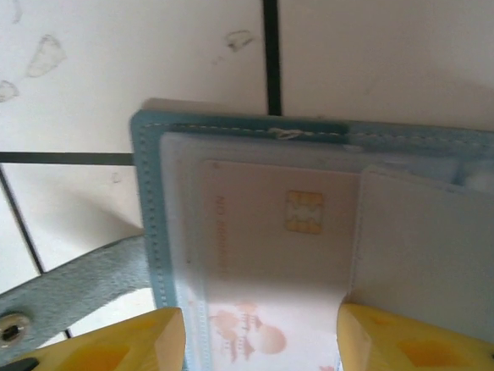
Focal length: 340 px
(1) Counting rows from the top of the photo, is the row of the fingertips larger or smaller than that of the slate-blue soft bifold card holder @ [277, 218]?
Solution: larger
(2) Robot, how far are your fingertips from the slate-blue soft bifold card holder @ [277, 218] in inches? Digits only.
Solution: 1.2
